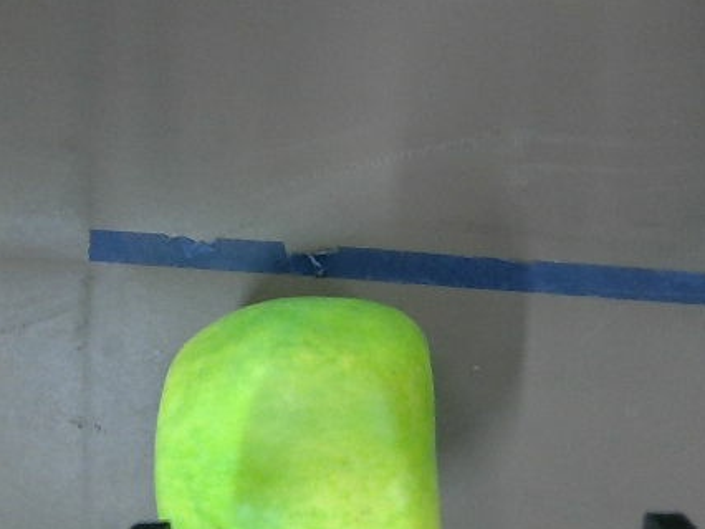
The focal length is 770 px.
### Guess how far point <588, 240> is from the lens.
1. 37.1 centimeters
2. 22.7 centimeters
2. 22.7 centimeters

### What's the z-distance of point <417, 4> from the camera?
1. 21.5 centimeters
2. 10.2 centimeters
1. 21.5 centimeters

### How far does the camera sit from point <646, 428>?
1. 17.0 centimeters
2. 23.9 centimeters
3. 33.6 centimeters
2. 23.9 centimeters

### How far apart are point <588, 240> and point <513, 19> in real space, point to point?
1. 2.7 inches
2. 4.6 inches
1. 2.7 inches

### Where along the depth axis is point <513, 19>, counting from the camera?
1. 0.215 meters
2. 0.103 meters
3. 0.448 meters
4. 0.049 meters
1. 0.215 meters

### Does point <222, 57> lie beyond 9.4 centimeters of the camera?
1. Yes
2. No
1. Yes

